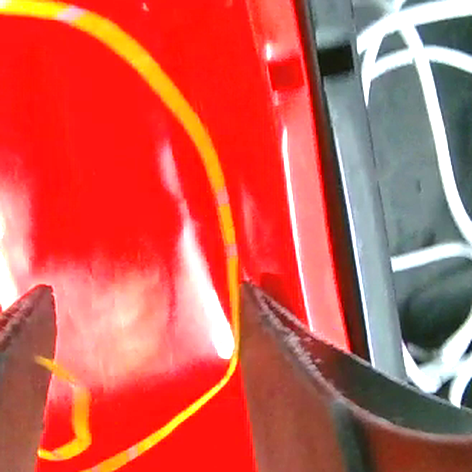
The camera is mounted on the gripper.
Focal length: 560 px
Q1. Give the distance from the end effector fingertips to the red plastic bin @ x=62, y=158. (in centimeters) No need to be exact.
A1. 6

